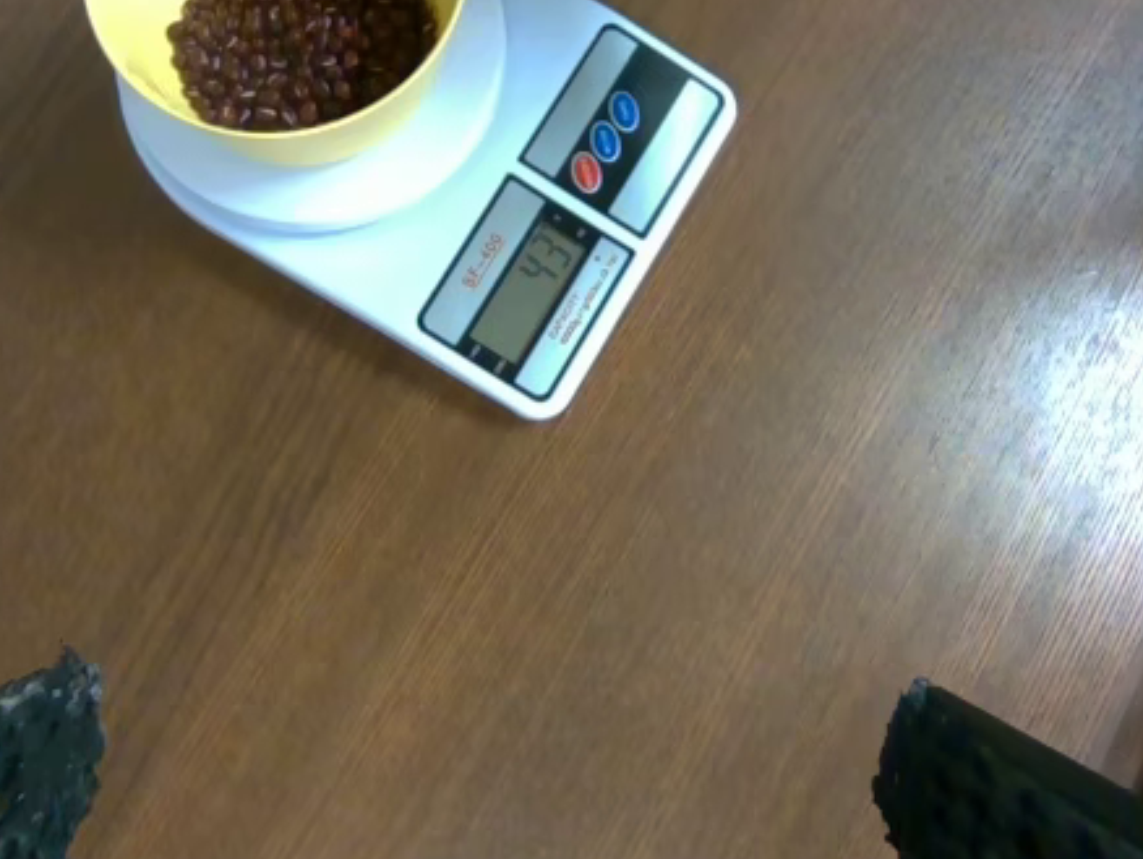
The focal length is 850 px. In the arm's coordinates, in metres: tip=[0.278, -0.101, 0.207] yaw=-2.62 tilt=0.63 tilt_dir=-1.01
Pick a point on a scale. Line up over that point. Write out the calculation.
Scale: pixel (478, 236)
Going straight down, the gripper lands at: (514, 621)
Gap right in the image ~ -0.015 m
Gap up in the image ~ 0.139 m
Image right, in the arm's axes = (cos(yaw), sin(yaw)) = (cos(-2.62), sin(-2.62)) = (-0.867, -0.498)
Image up, in the arm's axes = (-sin(yaw), cos(yaw)) = (0.498, -0.867)
Move = gap right * image right + gap up * image up = -0.015 * (-0.867, -0.498) + 0.139 * (0.498, -0.867) = (0.082, -0.113) m
Goal = tip + move = (0.278, -0.101) + (0.082, -0.113) = (0.360, -0.214) m
Distance to move = sqrt(0.082**2 + (-0.113)**2) = 0.140 m
Already lined up (within 0.02 m)? 0.140 >= 0.02, so no
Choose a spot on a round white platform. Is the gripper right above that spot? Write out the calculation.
Round white platform: pixel (337, 197)
Going straight down, the gripper lands at: (514, 621)
Gap right in the image ~ -0.064 m
Gap up in the image ~ 0.148 m
Image right, in the arm's axes = (cos(yaw), sin(yaw)) = (cos(-2.62), sin(-2.62)) = (-0.867, -0.498)
Image up, in the arm's axes = (-sin(yaw), cos(yaw)) = (0.498, -0.867)
Move = gap right * image right + gap up * image up = -0.064 * (-0.867, -0.498) + 0.148 * (0.498, -0.867) = (0.129, -0.096) m
Goal = tip + move = (0.278, -0.101) + (0.129, -0.096) = (0.407, -0.197) m
Distance to move = sqrt(0.129**2 + (-0.096)**2) = 0.161 m
Lined up (within 0.02 m)? 0.161 >= 0.02, so no
